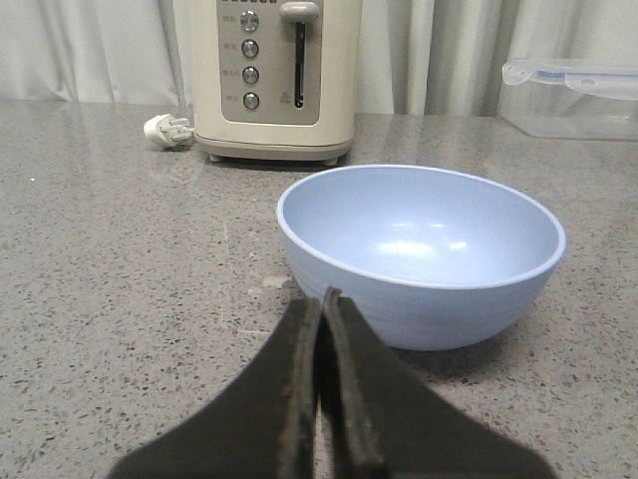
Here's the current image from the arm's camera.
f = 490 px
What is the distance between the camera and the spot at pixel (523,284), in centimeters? roughly 18.5 centimeters
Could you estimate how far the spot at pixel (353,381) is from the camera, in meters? roughly 0.077 meters
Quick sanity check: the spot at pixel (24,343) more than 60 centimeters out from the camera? no
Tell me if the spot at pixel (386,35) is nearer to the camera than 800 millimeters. yes
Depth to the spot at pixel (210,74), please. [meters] roughly 0.409 meters
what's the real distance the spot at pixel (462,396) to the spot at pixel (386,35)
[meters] roughly 0.535 meters
